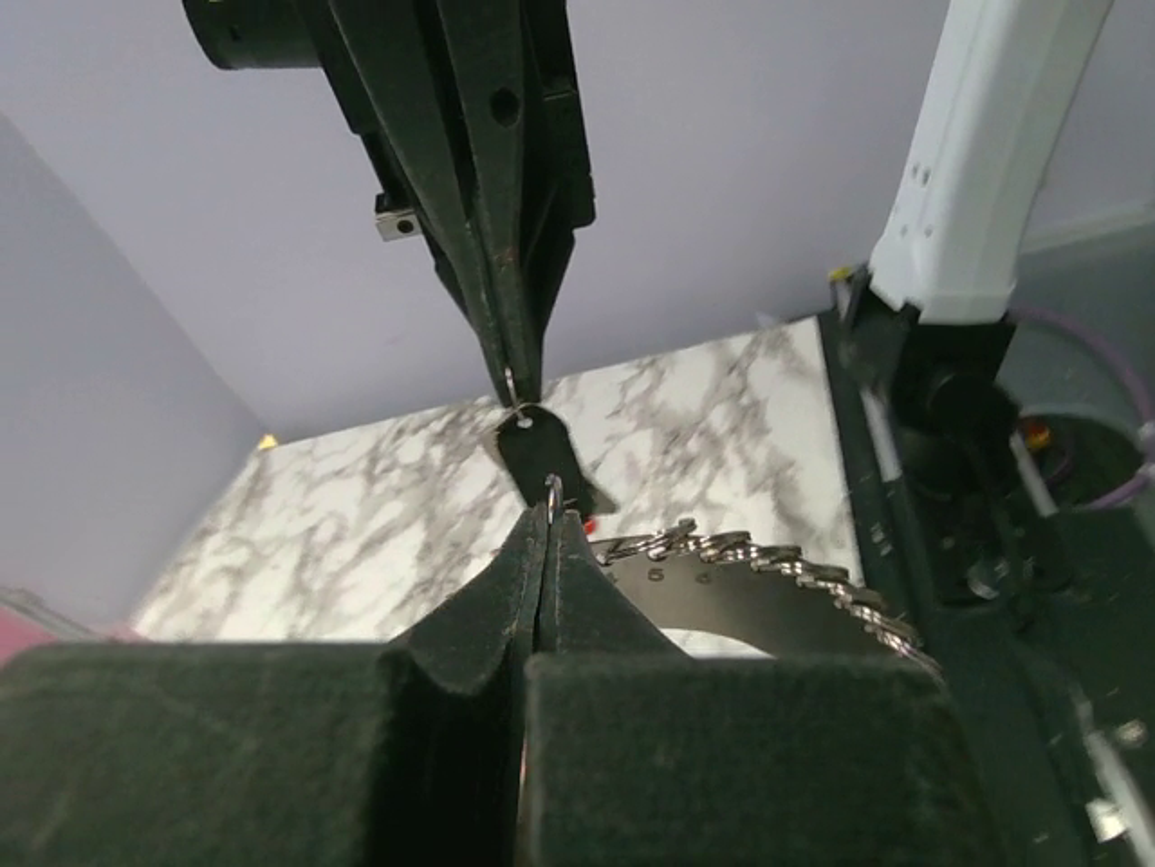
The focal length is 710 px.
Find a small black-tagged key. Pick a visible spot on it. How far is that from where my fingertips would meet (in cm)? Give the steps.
Where the fingertips would meet: at (552, 531), depth ≈ 14.9 cm
Small black-tagged key: at (531, 438), depth ≈ 20.9 cm
Forward = object depth - fingertip depth = 20.9 - 14.9 = 6.0 cm
Right of the fingertips ≈ -0.9 cm
Down from the fingertips ≈ -2.0 cm
Straight-line distance = √(forward² + right² + down²) = √(6.0² + (-0.9)² + (-2.0)²) = 6.4 cm
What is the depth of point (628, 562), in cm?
17.0
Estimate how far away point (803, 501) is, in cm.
50.8
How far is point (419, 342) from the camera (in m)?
0.83
